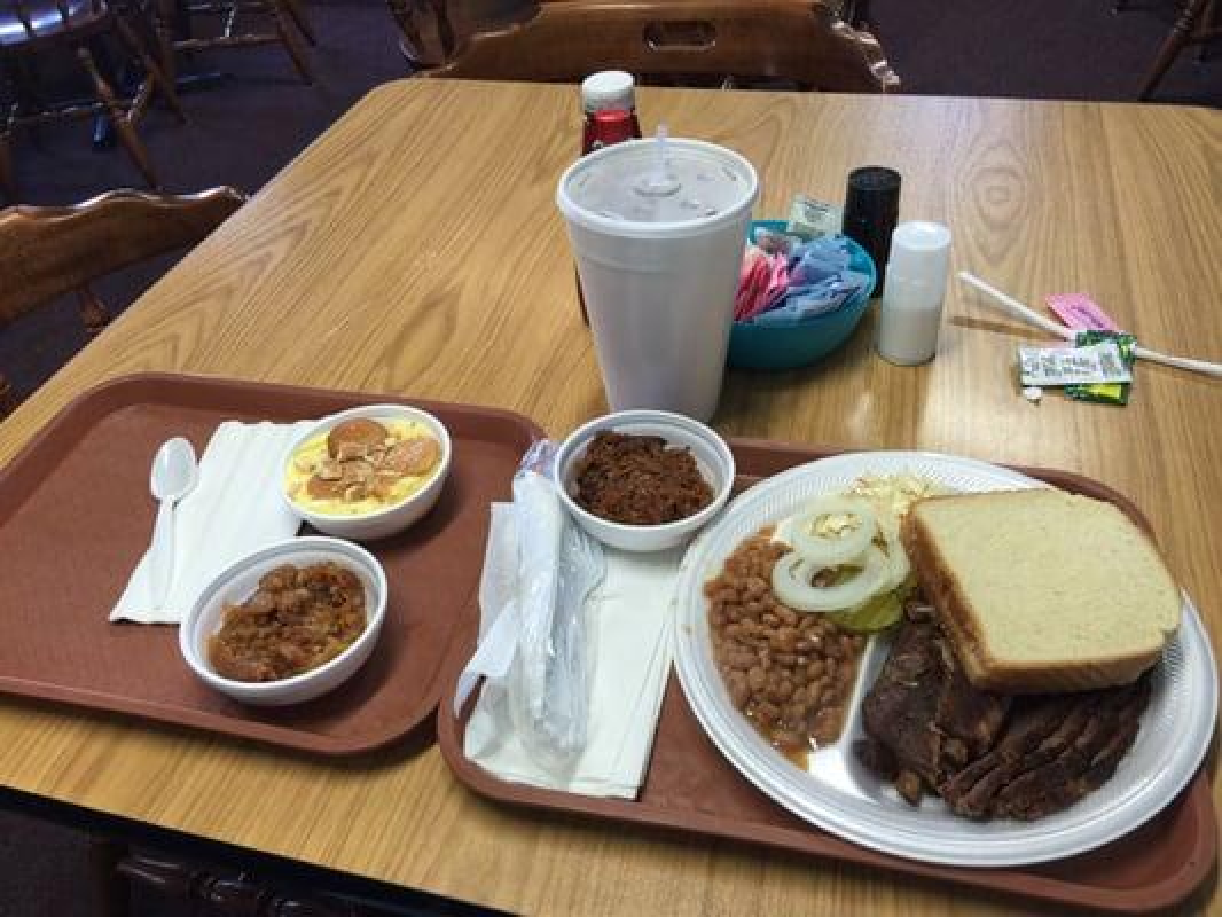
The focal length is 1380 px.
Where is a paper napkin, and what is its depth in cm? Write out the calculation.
Location: (613, 682)
Endpoints: (549, 787), (622, 553)
Size in pixels = sqrt((622 - 549)^2 + (787 - 553)^2) = 245 px
Actual size: about 12.4 cm
Distance from the camera = focal length * actual size / size in pixels = 1380 * 12.4 / 245 = 69.8 cm
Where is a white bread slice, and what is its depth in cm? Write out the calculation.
Location: (1042, 588)
Endpoints: (904, 537), (1170, 636)
Size in pixels = sqrt((1170 - 904)^2 + (636 - 537)^2) = 284 px
Actual size: about 14.0 cm
Distance from the camera = focal length * actual size / size in pixels = 1380 * 14.0 / 284 = 68.0 cm
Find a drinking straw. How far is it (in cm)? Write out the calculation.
Location: (1071, 333)
Endpoints: (959, 278), (1220, 377)
Size in pixels = sqrt((1220 - 959)^2 + (377 - 278)^2) = 279 px
Actual size: about 18.8 cm
Distance from the camera = focal length * actual size / size in pixels = 1380 * 18.8 / 279 = 93.0 cm
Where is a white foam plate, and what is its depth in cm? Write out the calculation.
Location: (874, 796)
Endpoints: (677, 599), (1168, 801)
Size in pixels = sqrt((1168 - 677)^2 + (801 - 599)^2) = 531 px
Actual size: about 24.7 cm
Distance from the camera = focal length * actual size / size in pixels = 1380 * 24.7 / 531 = 64.2 cm
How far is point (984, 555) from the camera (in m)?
0.696
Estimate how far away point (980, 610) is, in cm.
66.9
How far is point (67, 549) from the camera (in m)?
0.814
